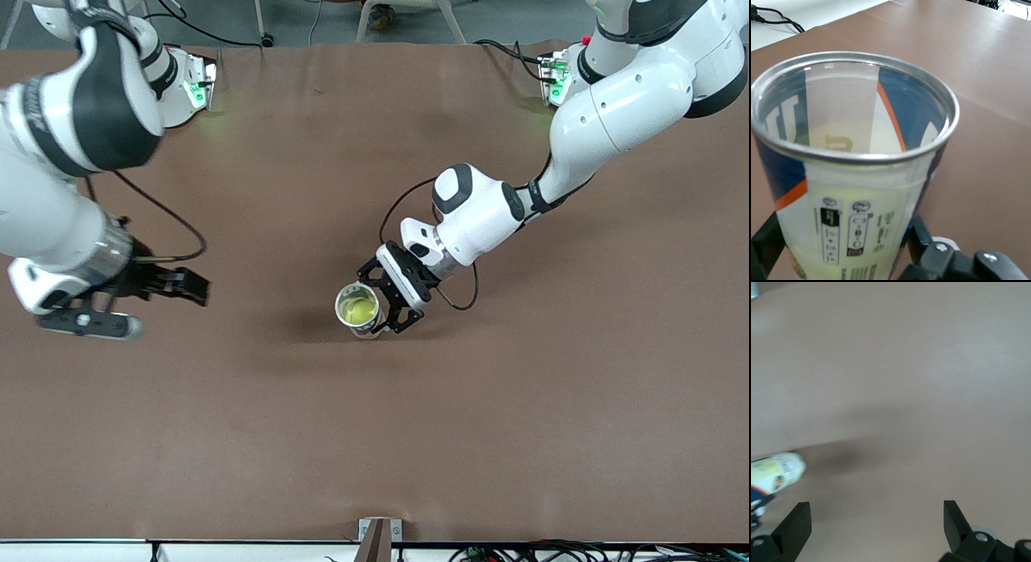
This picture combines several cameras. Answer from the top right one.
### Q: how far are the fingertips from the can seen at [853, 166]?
About 10.0 cm from the can seen at [853, 166].

